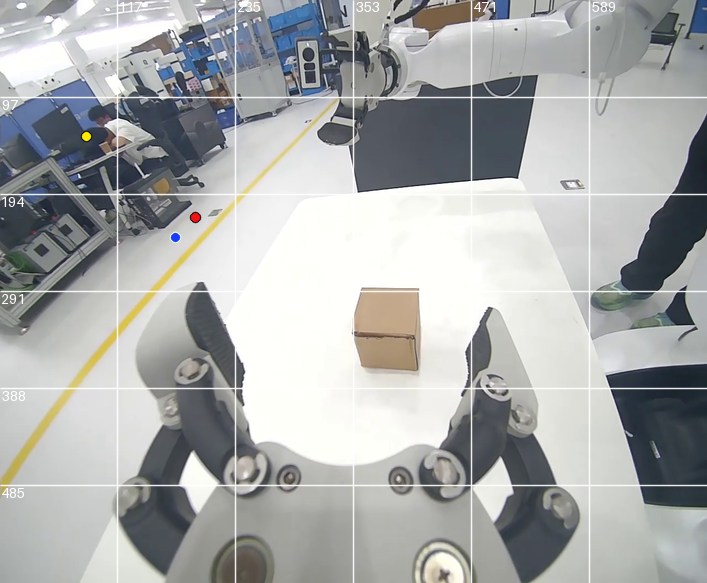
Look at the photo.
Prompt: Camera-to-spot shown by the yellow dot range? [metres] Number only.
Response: 2.17

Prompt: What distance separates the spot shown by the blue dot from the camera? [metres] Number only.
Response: 2.41

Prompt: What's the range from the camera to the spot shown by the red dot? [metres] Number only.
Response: 2.62

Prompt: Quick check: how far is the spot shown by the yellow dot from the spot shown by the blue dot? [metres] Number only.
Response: 1.18

